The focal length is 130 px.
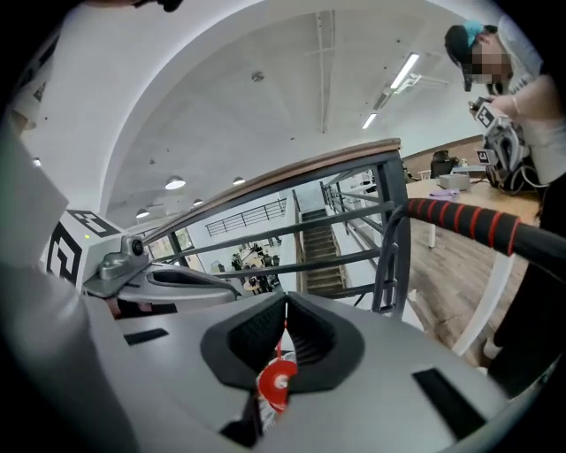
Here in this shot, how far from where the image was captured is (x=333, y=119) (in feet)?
13.196

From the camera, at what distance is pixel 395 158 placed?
367mm

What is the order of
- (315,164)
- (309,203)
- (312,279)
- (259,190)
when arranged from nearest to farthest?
(315,164) < (259,190) < (312,279) < (309,203)

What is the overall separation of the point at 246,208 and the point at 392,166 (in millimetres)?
8016

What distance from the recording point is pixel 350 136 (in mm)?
4906

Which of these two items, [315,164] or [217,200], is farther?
[217,200]

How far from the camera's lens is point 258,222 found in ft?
25.354

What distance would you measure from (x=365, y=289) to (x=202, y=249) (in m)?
0.886

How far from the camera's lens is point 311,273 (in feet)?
15.296

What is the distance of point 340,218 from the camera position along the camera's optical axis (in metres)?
0.481

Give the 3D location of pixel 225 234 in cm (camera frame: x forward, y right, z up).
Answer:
(847.8, -398.8, -54.1)

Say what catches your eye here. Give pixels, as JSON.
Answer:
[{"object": "cap", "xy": [276, 382]}]

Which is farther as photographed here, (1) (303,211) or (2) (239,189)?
(1) (303,211)

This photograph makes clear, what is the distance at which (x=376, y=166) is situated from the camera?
0.510 m

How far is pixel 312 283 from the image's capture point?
4.433 metres

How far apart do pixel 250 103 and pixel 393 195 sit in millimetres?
3994

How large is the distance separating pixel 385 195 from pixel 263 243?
23.043ft

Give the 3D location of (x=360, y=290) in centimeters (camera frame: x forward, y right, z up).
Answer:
(53.2, 34.7, -29.4)
